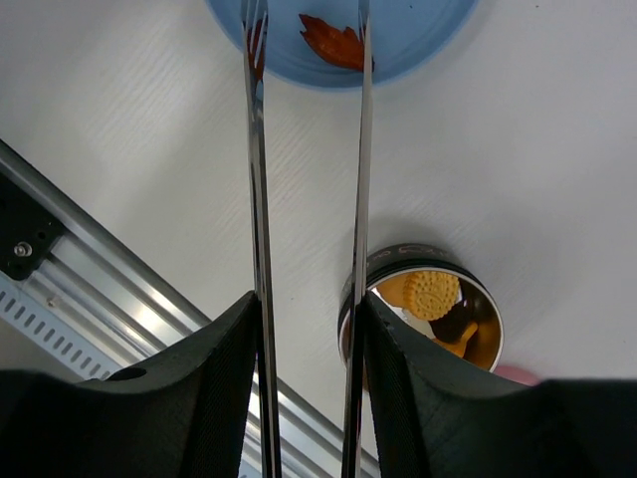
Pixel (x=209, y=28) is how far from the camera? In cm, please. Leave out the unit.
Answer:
28.7
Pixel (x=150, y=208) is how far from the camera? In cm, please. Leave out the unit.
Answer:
33.0
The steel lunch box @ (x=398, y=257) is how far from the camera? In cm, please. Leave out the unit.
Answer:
28.9
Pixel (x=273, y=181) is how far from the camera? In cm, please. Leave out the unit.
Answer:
31.8
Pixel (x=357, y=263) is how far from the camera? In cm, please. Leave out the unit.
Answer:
32.9
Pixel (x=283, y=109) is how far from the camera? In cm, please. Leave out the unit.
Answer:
30.1
